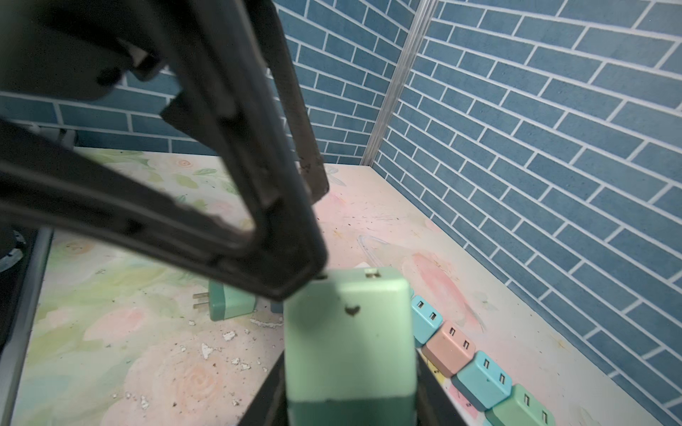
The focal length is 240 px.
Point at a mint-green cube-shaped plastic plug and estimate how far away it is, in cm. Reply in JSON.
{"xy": [349, 348], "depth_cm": 6.9}
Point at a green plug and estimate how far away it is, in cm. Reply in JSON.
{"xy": [231, 302], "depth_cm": 26.8}
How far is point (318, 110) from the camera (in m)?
0.686
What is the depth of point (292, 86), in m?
0.107
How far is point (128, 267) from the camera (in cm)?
28.5
